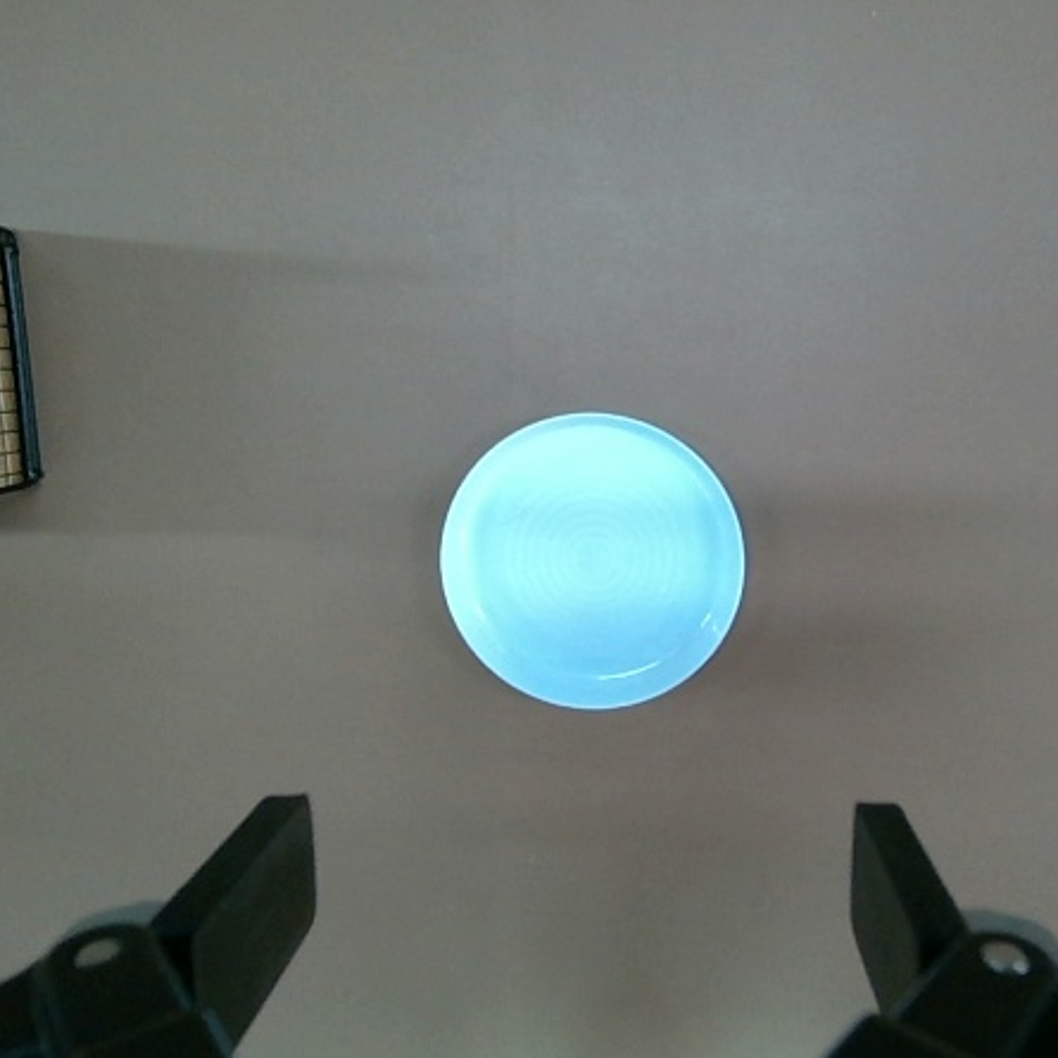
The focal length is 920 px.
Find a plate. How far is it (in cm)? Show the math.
Position in the image: (590, 540)
Edge pixels: (441, 561), (742, 561)
Size in pixels = 742 − 441 = 301 px
Physical size ≈ 18.6 cm
Depth = focal length × physical size / size in pixels = 920 × 18.6 / 301 = 56.9 cm
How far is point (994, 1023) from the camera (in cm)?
9.4
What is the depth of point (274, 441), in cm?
57.2
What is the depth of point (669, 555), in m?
0.58
